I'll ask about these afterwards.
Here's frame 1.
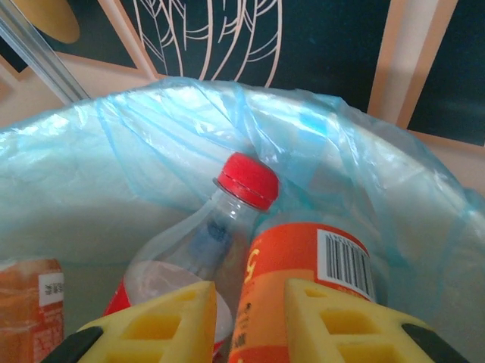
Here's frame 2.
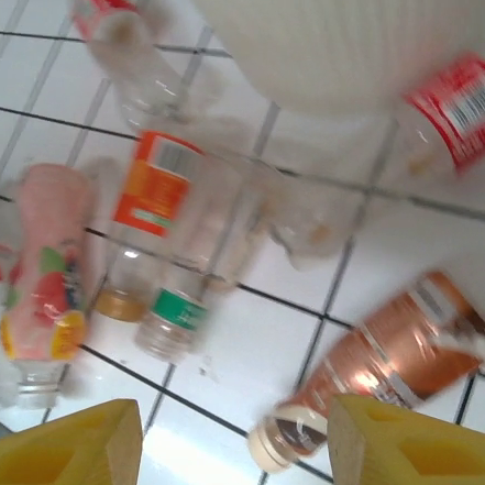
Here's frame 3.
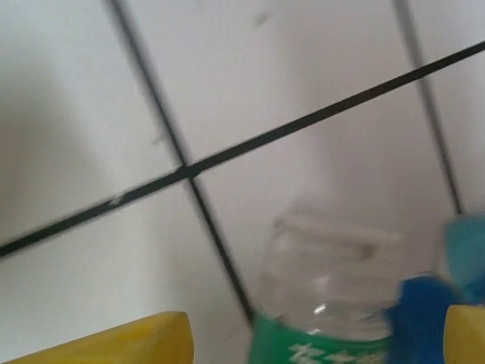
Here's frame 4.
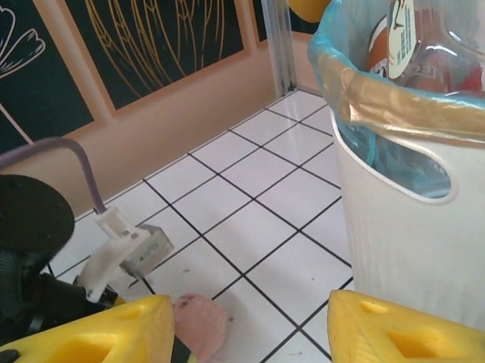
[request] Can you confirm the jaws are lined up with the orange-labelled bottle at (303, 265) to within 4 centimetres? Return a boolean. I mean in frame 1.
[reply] true
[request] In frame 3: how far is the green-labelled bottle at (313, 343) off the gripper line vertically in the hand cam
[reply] down: 1.8 centimetres
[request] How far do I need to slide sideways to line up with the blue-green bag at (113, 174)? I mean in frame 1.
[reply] left: 8.0 centimetres
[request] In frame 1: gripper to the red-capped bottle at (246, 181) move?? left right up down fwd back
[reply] left: 0.0 centimetres, up: 0.7 centimetres, forward: 6.6 centimetres
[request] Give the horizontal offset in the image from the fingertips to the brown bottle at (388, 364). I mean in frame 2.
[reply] right: 8.8 centimetres
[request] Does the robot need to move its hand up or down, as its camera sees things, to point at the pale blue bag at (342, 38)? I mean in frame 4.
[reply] up
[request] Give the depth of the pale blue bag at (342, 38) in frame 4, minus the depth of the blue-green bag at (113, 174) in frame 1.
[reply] 4.8 centimetres
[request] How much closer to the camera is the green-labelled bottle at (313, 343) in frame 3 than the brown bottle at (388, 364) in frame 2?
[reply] 12.5 centimetres
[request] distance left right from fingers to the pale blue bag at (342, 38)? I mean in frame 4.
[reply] right: 6.1 centimetres
